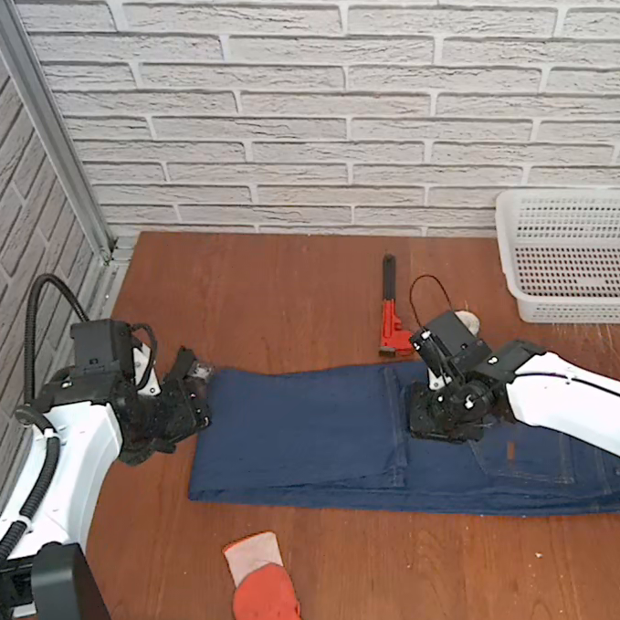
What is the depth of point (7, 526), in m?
0.462
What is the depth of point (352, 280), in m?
1.197
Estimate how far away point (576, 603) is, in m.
0.841
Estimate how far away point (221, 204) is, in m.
1.215
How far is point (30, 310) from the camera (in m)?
0.701
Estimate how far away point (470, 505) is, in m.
0.915
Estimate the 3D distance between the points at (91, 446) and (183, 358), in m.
0.520
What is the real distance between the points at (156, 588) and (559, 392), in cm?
58.0
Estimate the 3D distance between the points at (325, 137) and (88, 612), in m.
0.844
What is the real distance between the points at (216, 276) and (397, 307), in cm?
33.2
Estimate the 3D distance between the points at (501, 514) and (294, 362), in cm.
40.1
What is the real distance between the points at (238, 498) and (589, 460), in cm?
49.8
